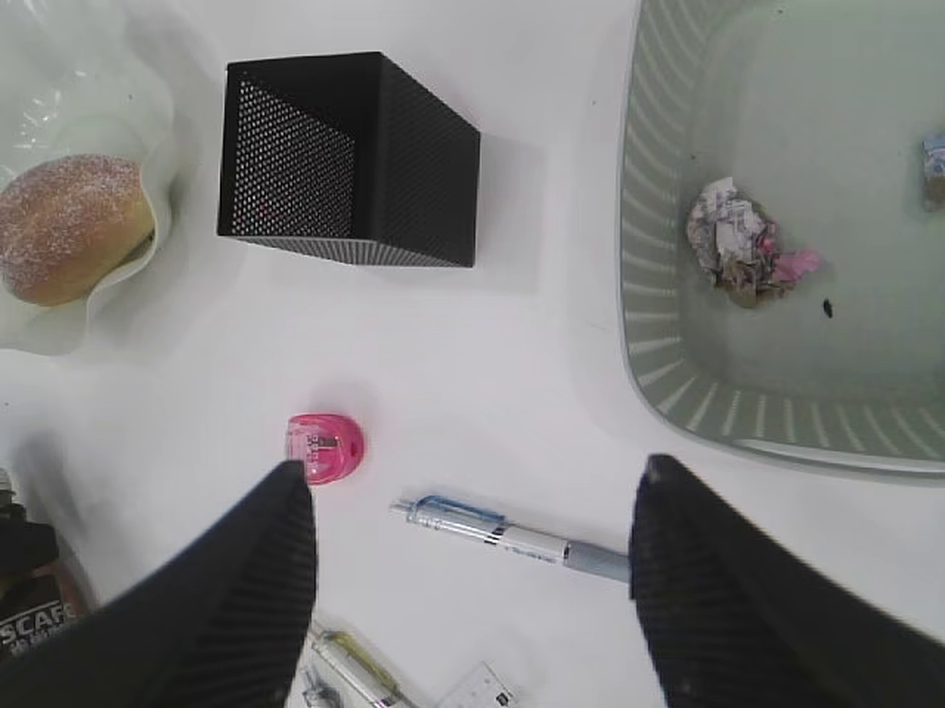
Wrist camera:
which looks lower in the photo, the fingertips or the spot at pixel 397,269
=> the fingertips
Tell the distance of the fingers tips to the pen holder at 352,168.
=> 298 millimeters
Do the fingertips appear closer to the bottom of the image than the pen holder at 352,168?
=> yes
